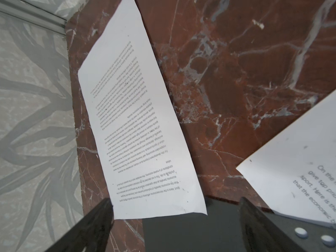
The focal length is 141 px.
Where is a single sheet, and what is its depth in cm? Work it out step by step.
Location: (140, 130)
Edges: (109, 20), (161, 216)
Apparent size = √((161 - 109)² + (216 - 20)²) = 203 px
Real size ≈ 30.1 cm
Depth = focal length × real size / apparent size = 141 × 30.1 / 203 = 20.9 cm
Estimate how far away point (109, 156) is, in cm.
26.8
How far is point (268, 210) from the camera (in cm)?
12.5
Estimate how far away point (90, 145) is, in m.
0.310
